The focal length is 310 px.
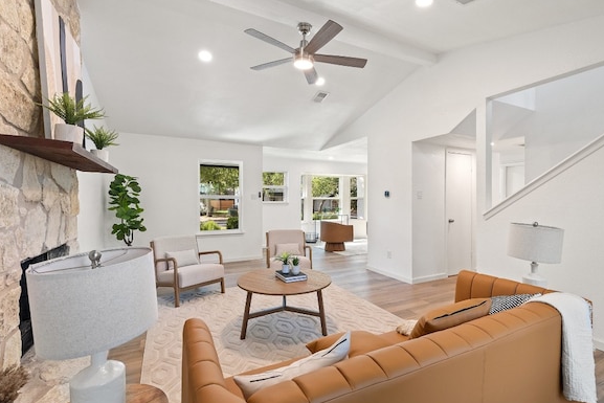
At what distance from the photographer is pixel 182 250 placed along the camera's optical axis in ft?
14.4

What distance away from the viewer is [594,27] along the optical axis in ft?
9.38

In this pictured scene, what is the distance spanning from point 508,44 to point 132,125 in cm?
571

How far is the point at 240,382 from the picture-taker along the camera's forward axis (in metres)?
1.09

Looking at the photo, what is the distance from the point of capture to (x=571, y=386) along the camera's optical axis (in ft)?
5.07

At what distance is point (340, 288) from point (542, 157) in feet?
12.2

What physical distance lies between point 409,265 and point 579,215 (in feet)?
7.78

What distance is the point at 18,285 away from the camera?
4.89ft

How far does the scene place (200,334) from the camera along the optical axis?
56.2 inches

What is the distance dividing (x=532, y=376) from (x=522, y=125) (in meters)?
4.70

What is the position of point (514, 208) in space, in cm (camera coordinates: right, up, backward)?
(241, -8, -341)

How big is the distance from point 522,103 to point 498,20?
2.01 m

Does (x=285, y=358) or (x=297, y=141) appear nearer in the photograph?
(x=285, y=358)

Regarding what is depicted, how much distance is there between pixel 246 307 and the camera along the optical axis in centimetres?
305

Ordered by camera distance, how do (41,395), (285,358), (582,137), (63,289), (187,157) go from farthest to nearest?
(187,157) > (582,137) > (285,358) > (41,395) > (63,289)

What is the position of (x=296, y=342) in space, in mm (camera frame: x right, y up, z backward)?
(-45, -1339, -2912)

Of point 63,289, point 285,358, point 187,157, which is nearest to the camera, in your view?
point 63,289

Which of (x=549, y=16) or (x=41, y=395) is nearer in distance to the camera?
(x=41, y=395)

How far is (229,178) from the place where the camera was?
22.3 ft

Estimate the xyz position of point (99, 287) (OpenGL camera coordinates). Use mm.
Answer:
(-587, -251, -923)

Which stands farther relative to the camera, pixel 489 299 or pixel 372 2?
pixel 372 2

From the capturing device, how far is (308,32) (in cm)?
323

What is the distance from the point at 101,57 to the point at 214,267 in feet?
9.56
